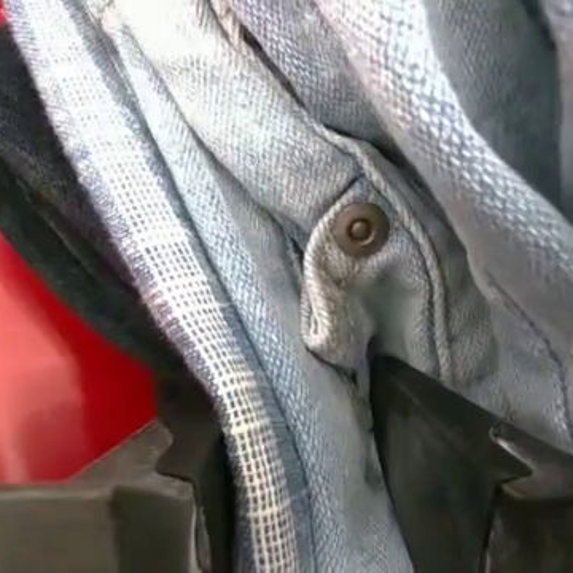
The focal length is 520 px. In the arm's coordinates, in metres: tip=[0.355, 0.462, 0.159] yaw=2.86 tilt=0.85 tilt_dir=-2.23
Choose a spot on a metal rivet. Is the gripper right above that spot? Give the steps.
Metal rivet: at (357, 228)
Where the gripper would land: (311, 381)
Gap right in the image ~ -0.005 m, after correcting for the viewing angle (in raw pixels, the point is right of the landing spot)
Gap up in the image ~ 0.021 m
Image right, in the arm's axes = (cos(yaw), sin(yaw)) = (cos(2.86), sin(2.86)) = (-0.961, 0.278)
Image up, in the arm's axes = (-sin(yaw), cos(yaw)) = (-0.278, -0.961)
Move = gap right * image right + gap up * image up = -0.005 * (-0.961, 0.278) + 0.021 * (-0.278, -0.961) = (-0.001, -0.022) m
Target = tip + move = (0.355, 0.462) + (-0.001, -0.022) = (0.354, 0.440) m
Distance to move = sqrt((-0.001)**2 + (-0.022)**2) = 0.022 m
Lined up (within 0.02 m)? 0.022 >= 0.02, so no
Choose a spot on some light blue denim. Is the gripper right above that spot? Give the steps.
Light blue denim: at (298, 468)
Where the gripper would land: (311, 381)
Gap right in the image ~ -0.012 m
Gap up in the image ~ -0.019 m
Image right, in the arm's axes = (cos(yaw), sin(yaw)) = (cos(2.86), sin(2.86)) = (-0.961, 0.278)
Image up, in the arm's axes = (-sin(yaw), cos(yaw)) = (-0.278, -0.961)
Move = gap right * image right + gap up * image up = -0.012 * (-0.961, 0.278) + (-0.019) * (-0.278, -0.961) = (0.017, 0.015) m
Target = tip + move = (0.355, 0.462) + (0.017, 0.015) = (0.372, 0.477) m
Distance to move = sqrt(0.017**2 + 0.015**2) = 0.023 m
Lined up (within 0.02 m)? 0.023 >= 0.02, so no
